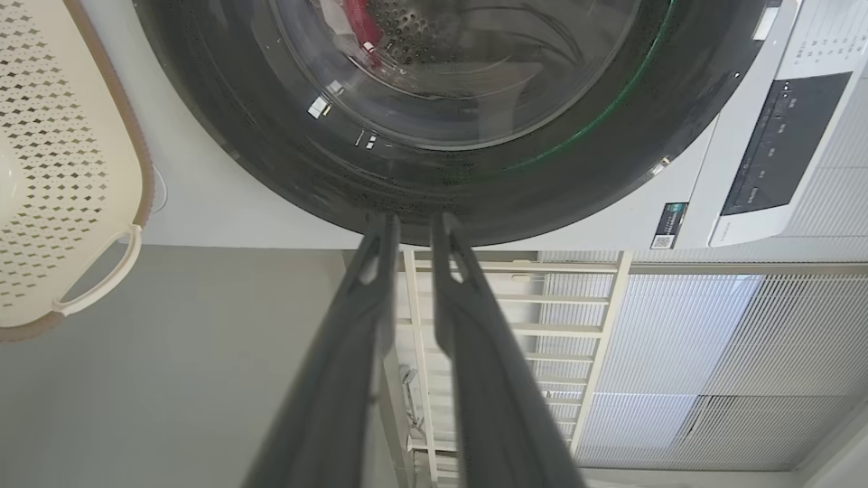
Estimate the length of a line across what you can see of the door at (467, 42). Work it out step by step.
True size ≈ 50.1 cm
Endpoints: (150, 42), (760, 42)
Size in the image = 760 − 150 = 610 px
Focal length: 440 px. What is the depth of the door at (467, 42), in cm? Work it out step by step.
Distance = focal length × true size ÷ size in the image = 440 × 50.1 ÷ 610 = 36.1 cm
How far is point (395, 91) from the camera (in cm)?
46.0
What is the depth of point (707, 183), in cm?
45.5
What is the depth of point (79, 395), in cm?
55.8
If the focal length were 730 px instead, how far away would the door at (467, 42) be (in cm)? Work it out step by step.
Distance = focal length × true size ÷ size in the image = 730 × 50.1 ÷ 610 = 60.0 cm
